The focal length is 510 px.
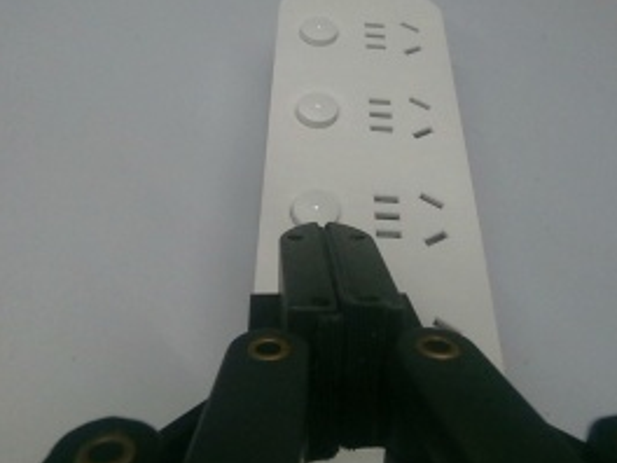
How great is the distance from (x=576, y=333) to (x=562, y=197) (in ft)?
0.190

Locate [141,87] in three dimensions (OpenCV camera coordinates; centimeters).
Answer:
(-7.4, -6.3, 21.8)

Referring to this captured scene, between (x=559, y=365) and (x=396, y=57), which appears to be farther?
(x=396, y=57)

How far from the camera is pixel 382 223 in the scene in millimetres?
155

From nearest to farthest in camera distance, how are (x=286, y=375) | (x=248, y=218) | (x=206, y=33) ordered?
1. (x=286, y=375)
2. (x=248, y=218)
3. (x=206, y=33)

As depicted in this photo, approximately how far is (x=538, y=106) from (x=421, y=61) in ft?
0.244

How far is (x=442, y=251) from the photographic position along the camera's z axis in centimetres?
15.1

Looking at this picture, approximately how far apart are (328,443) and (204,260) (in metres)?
0.110

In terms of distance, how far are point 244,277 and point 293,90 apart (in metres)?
0.068

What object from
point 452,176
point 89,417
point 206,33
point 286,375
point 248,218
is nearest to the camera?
point 286,375

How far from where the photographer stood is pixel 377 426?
77 mm

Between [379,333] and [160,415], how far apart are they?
0.098 m

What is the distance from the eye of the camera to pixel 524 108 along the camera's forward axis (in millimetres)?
235

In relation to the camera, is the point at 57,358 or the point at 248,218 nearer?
the point at 57,358

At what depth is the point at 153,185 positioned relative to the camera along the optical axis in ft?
0.629

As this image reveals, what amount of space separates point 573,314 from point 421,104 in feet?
0.296

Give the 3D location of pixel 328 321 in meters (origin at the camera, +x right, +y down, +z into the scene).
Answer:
(0.003, 0.013, 0.076)

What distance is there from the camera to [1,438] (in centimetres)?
14.0

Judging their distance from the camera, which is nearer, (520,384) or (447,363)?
(447,363)

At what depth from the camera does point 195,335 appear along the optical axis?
163 millimetres

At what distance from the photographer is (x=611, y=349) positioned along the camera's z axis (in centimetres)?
17.8

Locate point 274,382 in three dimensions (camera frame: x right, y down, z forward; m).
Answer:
(-0.004, 0.019, 0.064)

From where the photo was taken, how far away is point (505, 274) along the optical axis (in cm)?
18.8
